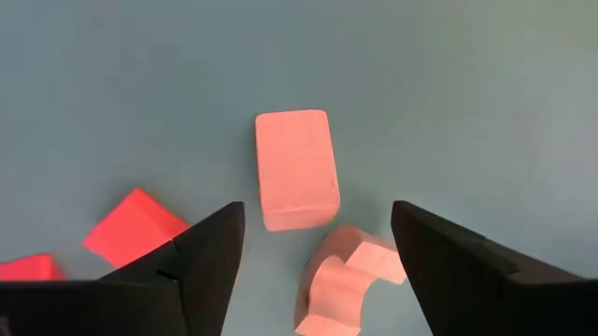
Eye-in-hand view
To find the red block @ x=129, y=227 in the image after spotting the tan bar @ x=296, y=182, should I look right or left?
Answer: Left.
Pushing the red block @ x=129, y=227 in a straight line until it touches the tan bar @ x=296, y=182: which way does the red block @ x=129, y=227 travel in the camera's view, left or right?
Answer: Right.
